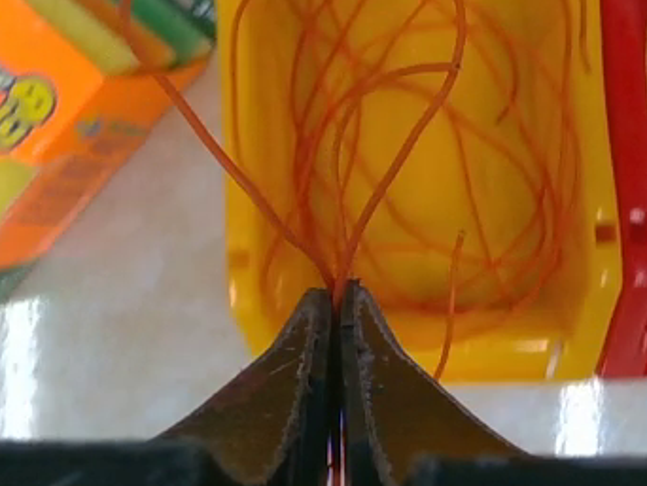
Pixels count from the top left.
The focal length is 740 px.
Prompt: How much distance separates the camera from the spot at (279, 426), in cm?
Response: About 8.3 cm from the camera.

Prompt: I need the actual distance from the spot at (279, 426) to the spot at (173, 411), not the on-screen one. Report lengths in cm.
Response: It's about 25.0 cm.

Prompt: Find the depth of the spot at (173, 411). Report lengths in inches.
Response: Approximately 12.6 in.

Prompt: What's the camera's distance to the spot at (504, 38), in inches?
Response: Close to 11.5 in.

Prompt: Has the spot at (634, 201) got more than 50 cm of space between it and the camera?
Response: no

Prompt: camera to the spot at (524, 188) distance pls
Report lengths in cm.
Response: 29.3 cm or so.

